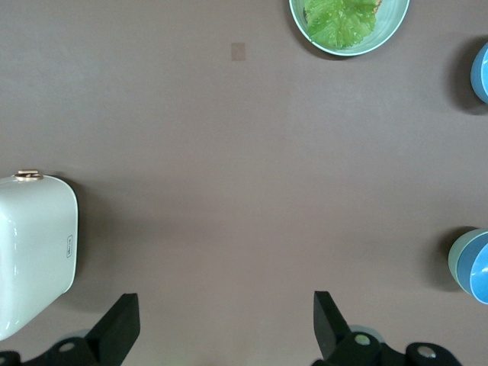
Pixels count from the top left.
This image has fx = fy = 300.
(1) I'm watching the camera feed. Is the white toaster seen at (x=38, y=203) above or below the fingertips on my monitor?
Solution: In the image, the white toaster seen at (x=38, y=203) is above the fingertips.
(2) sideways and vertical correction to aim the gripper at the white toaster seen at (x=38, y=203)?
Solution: Slide 30.8 centimeters left and 1.0 centimeters up.
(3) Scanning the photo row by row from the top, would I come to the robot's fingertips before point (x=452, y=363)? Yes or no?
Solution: Yes.
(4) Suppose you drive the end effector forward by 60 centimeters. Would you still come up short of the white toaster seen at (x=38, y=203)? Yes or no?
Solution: no
